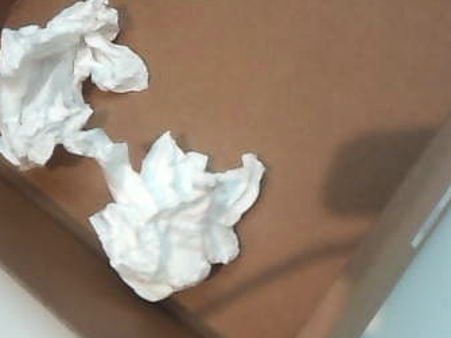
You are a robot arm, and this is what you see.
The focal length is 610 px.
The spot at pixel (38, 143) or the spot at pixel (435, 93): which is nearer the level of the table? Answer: The spot at pixel (435, 93)
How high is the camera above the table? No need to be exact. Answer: 8 in
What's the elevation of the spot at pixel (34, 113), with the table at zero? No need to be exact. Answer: 1 in
